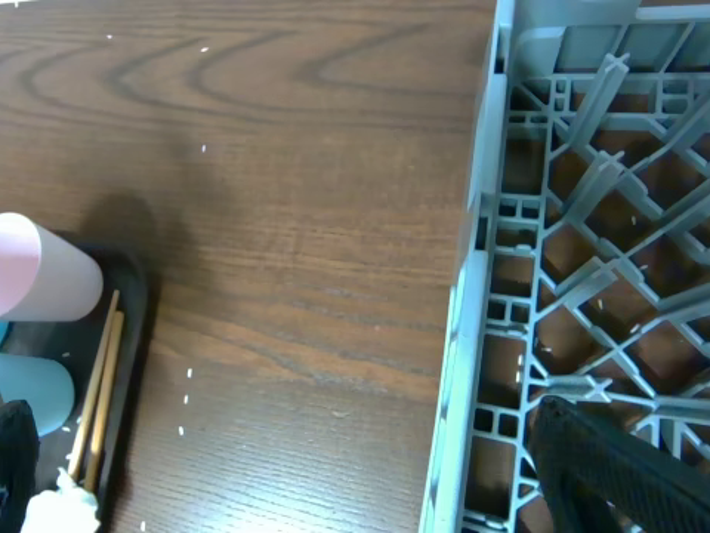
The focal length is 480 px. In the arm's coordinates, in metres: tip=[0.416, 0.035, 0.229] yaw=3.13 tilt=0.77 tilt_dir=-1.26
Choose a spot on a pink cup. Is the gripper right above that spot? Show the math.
Pink cup: at (28, 276)
Where the gripper would land: (397, 418)
Error right in the image ≈ -0.246 m
Error up in the image ≈ 0.094 m
Image right, in the arm's axes = (cos(yaw), sin(yaw)) = (cos(3.13), sin(3.13)) = (-1.000, 0.012)
Image up, in the arm's axes = (-sin(yaw), cos(yaw)) = (-0.012, -1.000)
Move = error right · image right + error up · image up = -0.246 · (-1.000, 0.012) + 0.094 · (-0.012, -1.000) = (0.245, -0.097) m
Goal = tip + move = (0.416, 0.035) + (0.245, -0.097) = (0.661, -0.062) m
Distance to move = √(0.245² + (-0.097)²) = 0.264 m
Lined up (within 0.02 m)? 0.264 ≥ 0.02, so no
